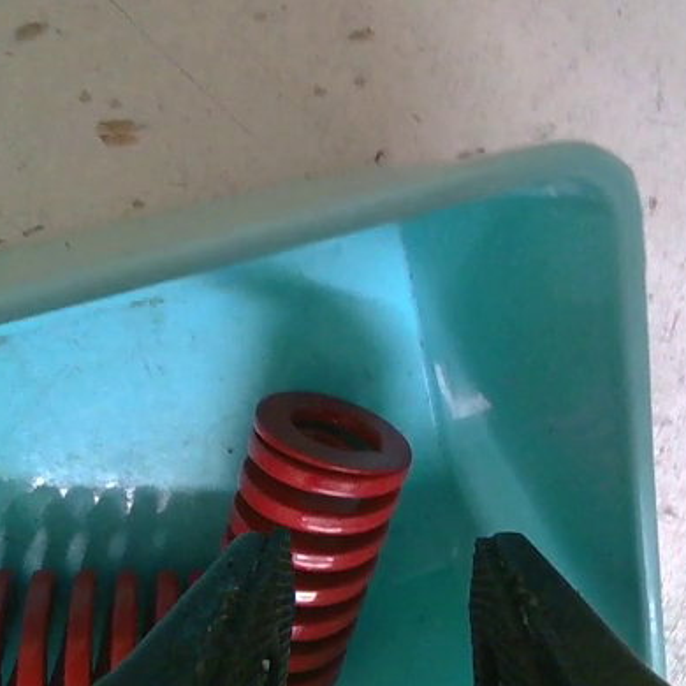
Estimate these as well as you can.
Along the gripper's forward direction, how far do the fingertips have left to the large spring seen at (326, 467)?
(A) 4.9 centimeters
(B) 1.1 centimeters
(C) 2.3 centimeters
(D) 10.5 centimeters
C
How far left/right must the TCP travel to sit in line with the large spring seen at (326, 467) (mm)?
11 millimeters to the left
